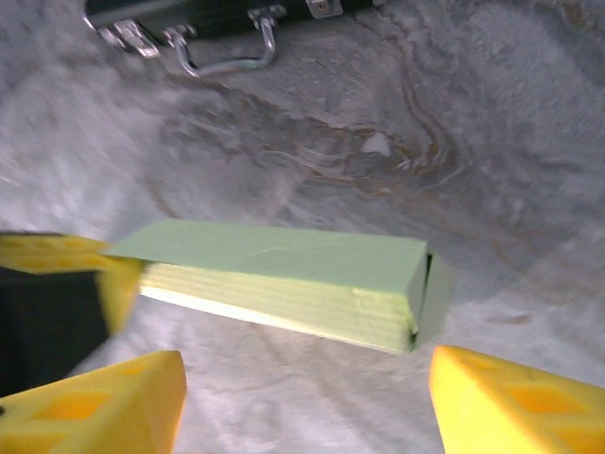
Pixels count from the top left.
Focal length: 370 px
(1) How does the arm need to move the fingertips, in the gripper frame, to reach the pale green paper box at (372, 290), in centimeters? Answer in JSON. Positive means right and up and forward.
Solution: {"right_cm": 2.2, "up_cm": 0.2, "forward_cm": 3.1}
